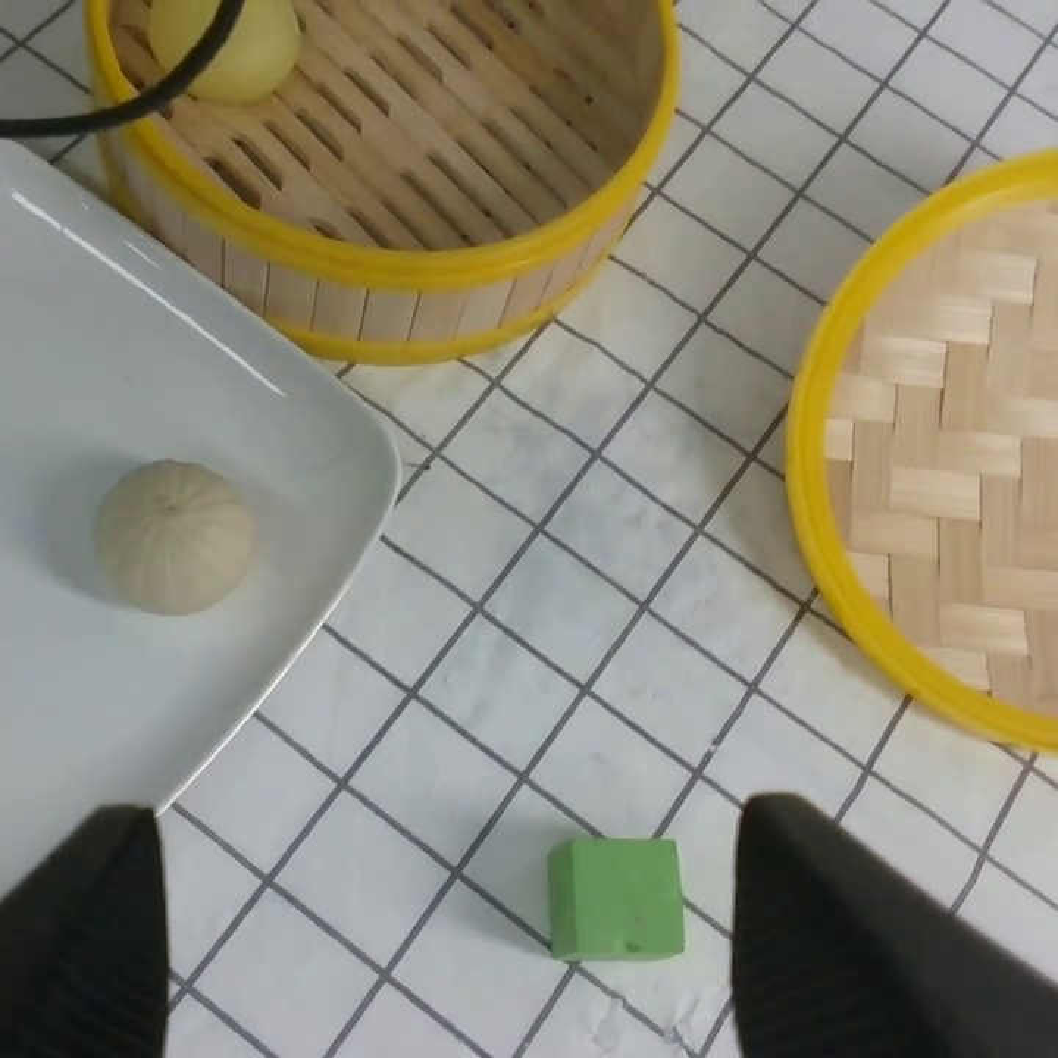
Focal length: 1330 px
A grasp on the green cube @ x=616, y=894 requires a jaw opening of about 4.1 cm.
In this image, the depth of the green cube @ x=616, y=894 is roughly 41.0 cm.
